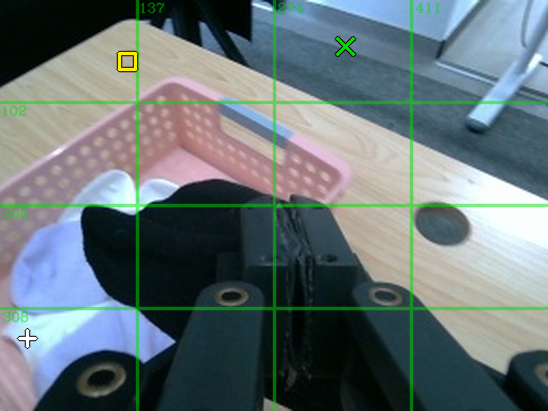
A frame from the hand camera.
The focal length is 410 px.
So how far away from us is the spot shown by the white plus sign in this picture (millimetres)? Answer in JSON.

{"answer_mm": 306}

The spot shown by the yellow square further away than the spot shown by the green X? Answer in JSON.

{"answer": false}

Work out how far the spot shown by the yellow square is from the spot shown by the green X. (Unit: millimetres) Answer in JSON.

{"answer_mm": 1293}

